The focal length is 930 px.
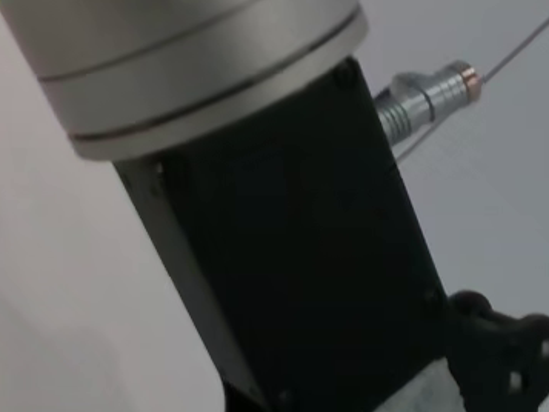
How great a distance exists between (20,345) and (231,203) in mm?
178

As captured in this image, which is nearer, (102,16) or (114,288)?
(102,16)

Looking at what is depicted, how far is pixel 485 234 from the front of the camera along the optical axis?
569 millimetres

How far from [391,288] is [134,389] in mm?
185

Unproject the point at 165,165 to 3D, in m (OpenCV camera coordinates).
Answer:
(-0.016, -0.006, 0.137)

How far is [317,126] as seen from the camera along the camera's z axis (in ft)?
0.478

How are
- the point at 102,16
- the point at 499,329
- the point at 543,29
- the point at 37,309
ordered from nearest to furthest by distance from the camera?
the point at 102,16 → the point at 499,329 → the point at 37,309 → the point at 543,29

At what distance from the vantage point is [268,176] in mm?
144

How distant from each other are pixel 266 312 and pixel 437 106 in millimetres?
57

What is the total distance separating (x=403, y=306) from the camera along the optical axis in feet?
0.526

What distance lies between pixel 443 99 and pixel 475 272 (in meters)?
0.403

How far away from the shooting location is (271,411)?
0.155 m

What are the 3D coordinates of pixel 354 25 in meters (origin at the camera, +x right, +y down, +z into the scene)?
(0.012, -0.028, 0.147)

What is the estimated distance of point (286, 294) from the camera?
0.150 m

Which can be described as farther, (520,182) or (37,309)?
(520,182)

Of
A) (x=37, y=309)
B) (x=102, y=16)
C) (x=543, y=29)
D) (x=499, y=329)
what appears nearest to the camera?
(x=102, y=16)

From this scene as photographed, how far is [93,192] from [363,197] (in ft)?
0.638

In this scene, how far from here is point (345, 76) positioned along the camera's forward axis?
0.480 ft

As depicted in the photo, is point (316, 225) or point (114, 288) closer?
point (316, 225)

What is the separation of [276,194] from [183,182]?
1.5 cm

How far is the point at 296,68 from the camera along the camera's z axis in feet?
0.451

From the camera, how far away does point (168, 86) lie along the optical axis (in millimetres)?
134

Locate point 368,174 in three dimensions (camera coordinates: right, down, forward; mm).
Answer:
(15, -5, 152)
